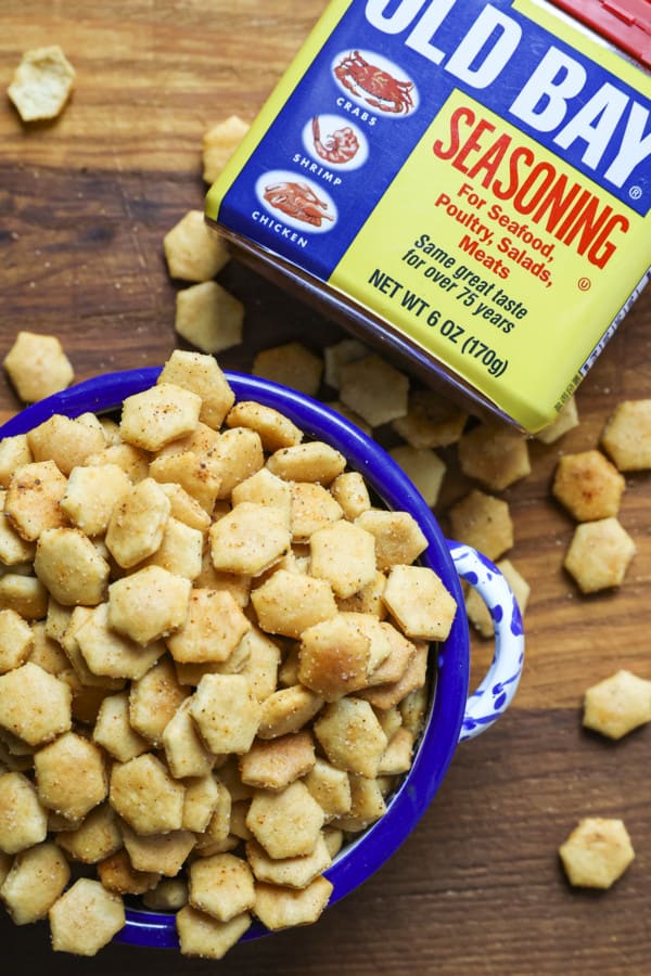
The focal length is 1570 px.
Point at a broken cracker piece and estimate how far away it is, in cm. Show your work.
Position in the image: (41, 84)
Endpoints: (26, 120), (58, 45)
Size in pixels = √((58 − 26)² + (120 − 45)²) = 82 px
Physical size ≈ 1.5 cm
Distance from the camera = focal length × physical size ÷ size in pixels = 1570 × 1.5 ÷ 82 = 28.7 cm
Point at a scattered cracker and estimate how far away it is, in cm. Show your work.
Position in the image: (597, 852)
Endpoints: (570, 883), (623, 822)
Size in pixels = √((623 − 570)² + (883 − 822)²) = 81 px
Physical size ≈ 1.5 cm
Distance from the camera = focal length × physical size ÷ size in pixels = 1570 × 1.5 ÷ 81 = 29.1 cm
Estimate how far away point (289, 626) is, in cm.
23.4
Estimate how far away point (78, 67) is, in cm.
28.9
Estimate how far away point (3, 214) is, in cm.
28.8
